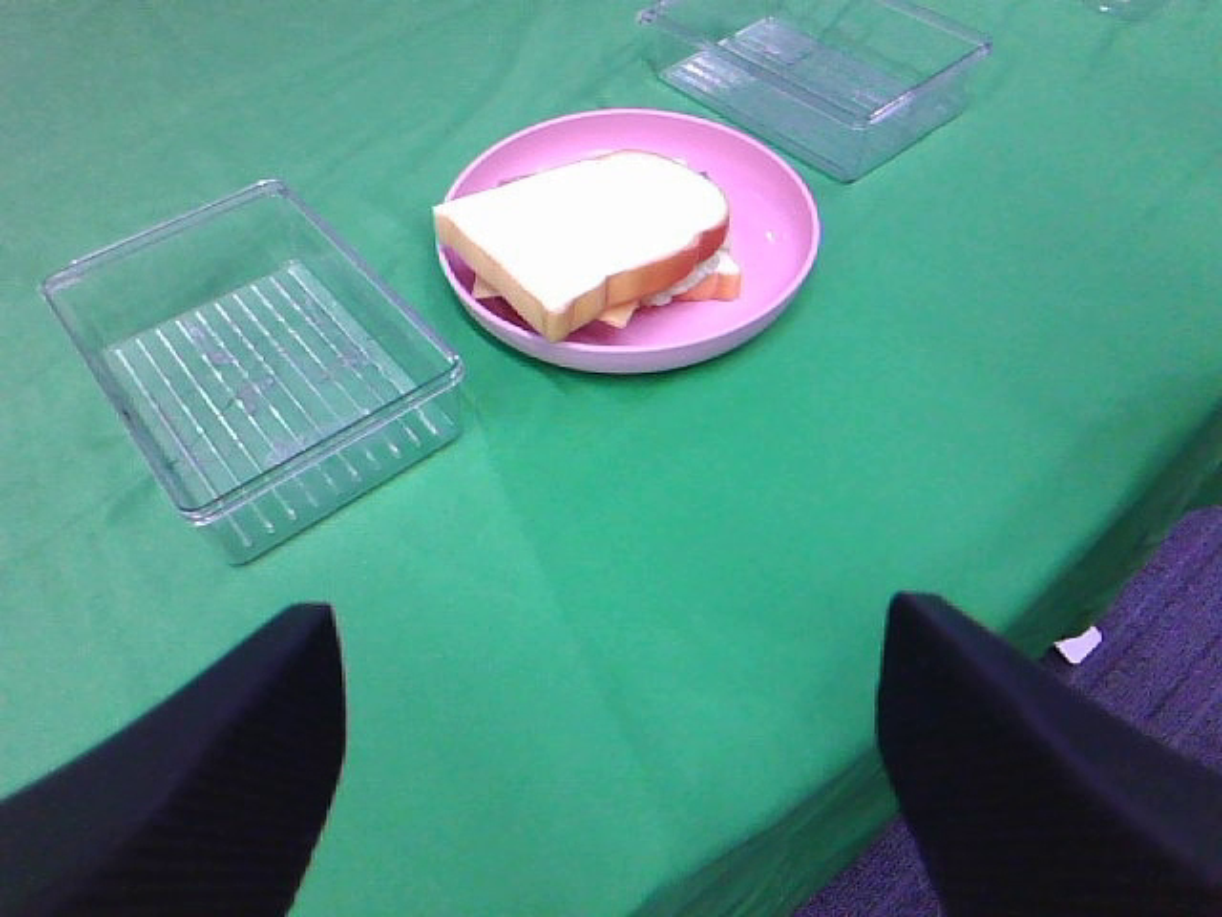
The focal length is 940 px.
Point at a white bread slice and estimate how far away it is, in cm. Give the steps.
Position in the image: (575, 239)
Endpoints: (484, 276), (726, 200)
Apparent span = sqrt((726 - 484)^2 + (276 - 200)^2) = 254 px
True span: about 13.6 cm
Distance = focal length * true span / apparent span = 940 * 13.6 / 254 = 50.3 cm
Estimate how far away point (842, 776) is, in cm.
36.5
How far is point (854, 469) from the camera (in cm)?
44.6
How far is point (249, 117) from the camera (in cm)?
65.1
